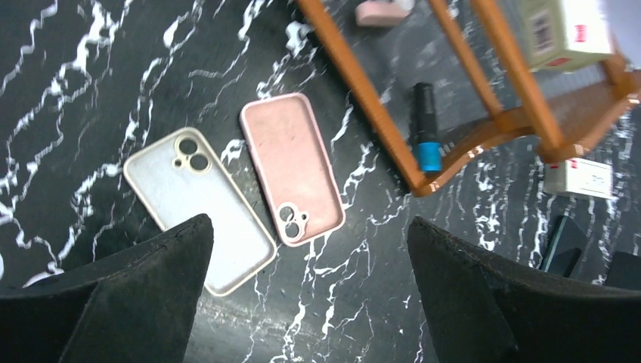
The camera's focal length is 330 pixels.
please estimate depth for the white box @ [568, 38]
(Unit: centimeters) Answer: Its depth is about 23.7 centimeters.
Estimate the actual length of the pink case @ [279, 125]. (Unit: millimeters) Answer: That's around 152 millimeters.
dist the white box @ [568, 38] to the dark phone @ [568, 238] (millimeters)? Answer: Roughly 383 millimeters.
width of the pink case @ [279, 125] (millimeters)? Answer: 77 millimeters wide.
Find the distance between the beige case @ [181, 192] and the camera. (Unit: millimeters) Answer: It's about 302 millimeters away.
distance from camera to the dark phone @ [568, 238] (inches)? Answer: Its depth is about 19.6 inches.
